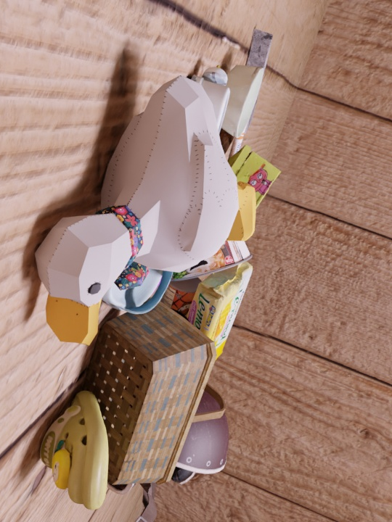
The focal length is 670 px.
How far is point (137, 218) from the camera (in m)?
0.57
